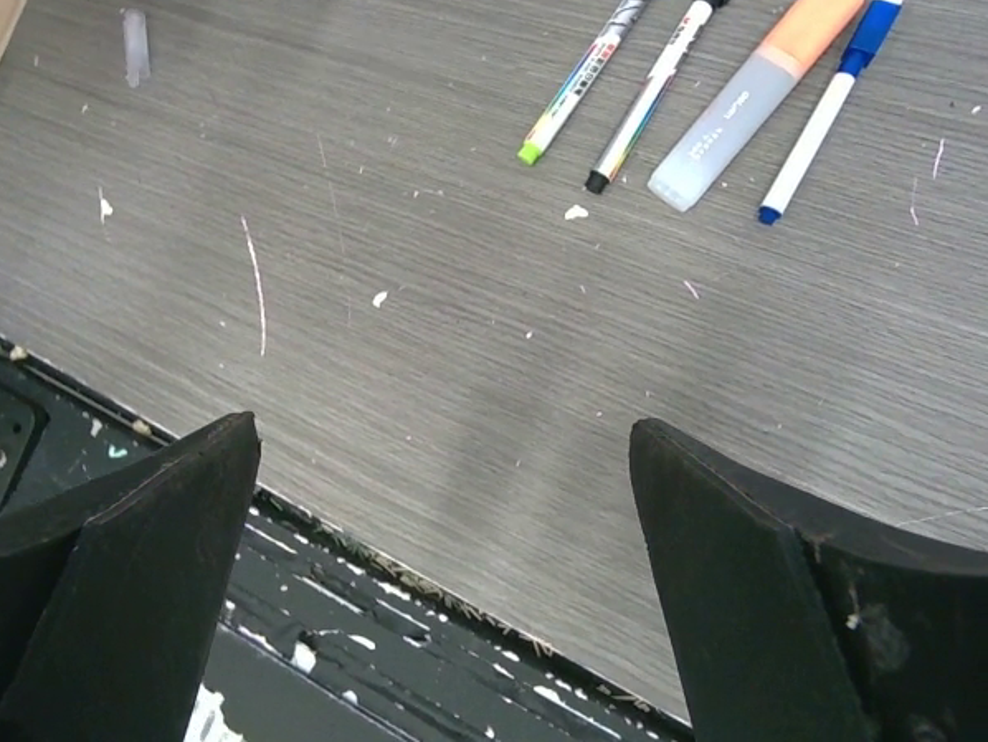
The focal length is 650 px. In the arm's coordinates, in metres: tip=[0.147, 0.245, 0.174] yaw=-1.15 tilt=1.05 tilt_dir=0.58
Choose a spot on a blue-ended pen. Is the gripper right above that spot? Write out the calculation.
Blue-ended pen: at (886, 2)
Spot straight below the gripper: (542, 441)
Offset right in the picture ≈ 0.154 m
Offset up in the picture ≈ 0.182 m
Picture right, in the arm's axes = (cos(yaw), sin(yaw)) = (cos(-1.15), sin(-1.15)) = (0.408, -0.913)
Picture up, in the arm's axes = (-sin(yaw), cos(yaw)) = (0.913, 0.408)
Move = offset right × picture right + offset up × picture up = 0.154 × (0.408, -0.913) + 0.182 × (0.913, 0.408) = (0.229, -0.066) m
Target = tip + move = (0.147, 0.245) + (0.229, -0.066) = (0.376, 0.179) m
Length of the move = √(0.229² + (-0.066)²) = 0.238 m
Lined up (within 0.02 m)? 0.238 ≥ 0.02, so no
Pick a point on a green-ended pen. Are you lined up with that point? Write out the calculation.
Green-ended pen: at (549, 123)
Spot straight below the gripper: (542, 441)
Offset right in the picture ≈ 0.009 m
Offset up in the picture ≈ 0.150 m
Picture right, in the arm's axes = (cos(yaw), sin(yaw)) = (cos(-1.15), sin(-1.15)) = (0.408, -0.913)
Picture up, in the arm's axes = (-sin(yaw), cos(yaw)) = (0.913, 0.408)
Move = offset right × picture right + offset up × picture up = 0.009 × (0.408, -0.913) + 0.150 × (0.913, 0.408) = (0.141, 0.053) m
Target = tip + move = (0.147, 0.245) + (0.141, 0.053) = (0.288, 0.298) m
Length of the move = √(0.141² + 0.053²) = 0.151 m
Lined up (within 0.02 m)? 0.151 ≥ 0.02, so no
